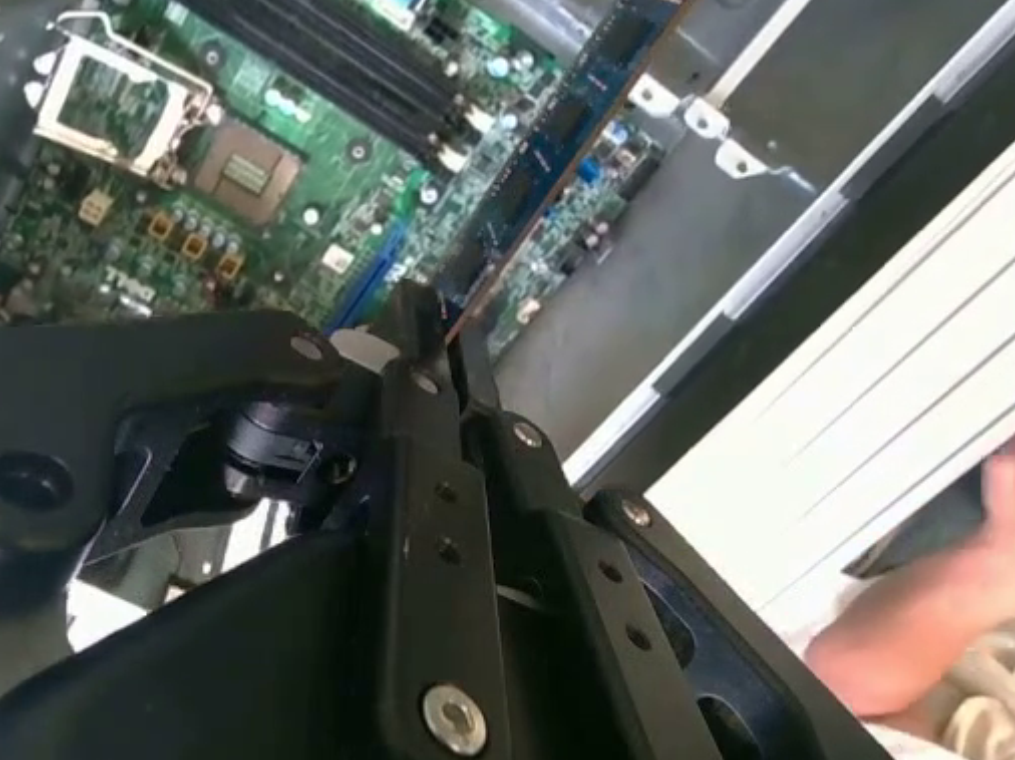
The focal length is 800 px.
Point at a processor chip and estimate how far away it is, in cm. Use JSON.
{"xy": [249, 173], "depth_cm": 37.0}
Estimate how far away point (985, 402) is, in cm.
46.7
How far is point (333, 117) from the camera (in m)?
0.358
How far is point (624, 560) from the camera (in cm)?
9.5
